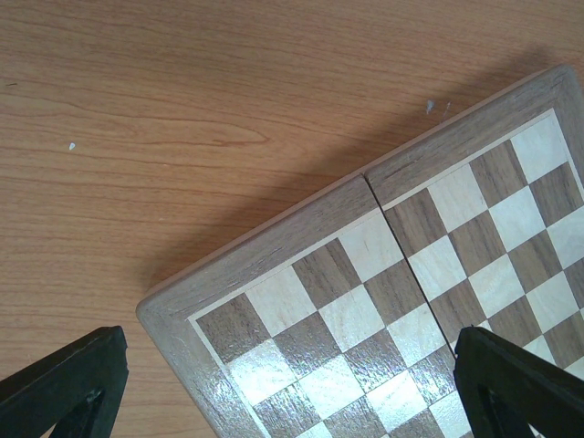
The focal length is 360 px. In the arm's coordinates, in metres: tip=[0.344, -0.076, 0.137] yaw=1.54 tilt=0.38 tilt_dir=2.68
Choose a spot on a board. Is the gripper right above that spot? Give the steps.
Board: pixel (317, 328)
Spot straight below the gripper: (260, 269)
Error right in the image ≈ 0.032 m
Error up in the image ≈ -0.035 m
Image right, in the arm's axes = (cos(yaw), sin(yaw)) = (cos(1.54), sin(1.54)) = (0.031, 1.000)
Image up, in the arm's axes = (-sin(yaw), cos(yaw)) = (-1.000, 0.031)
Move = error right × image right + error up × image up = 0.032 × (0.031, 1.000) + (-0.035) × (-1.000, 0.031) = (0.036, 0.031) m
New position = tip + move = (0.344, -0.076) + (0.036, 0.031) = (0.380, -0.045) m
Length of the move = √(0.036² + 0.031²) = 0.048 m
Lined up (within 0.02 m)? 0.048 ≥ 0.02, so no
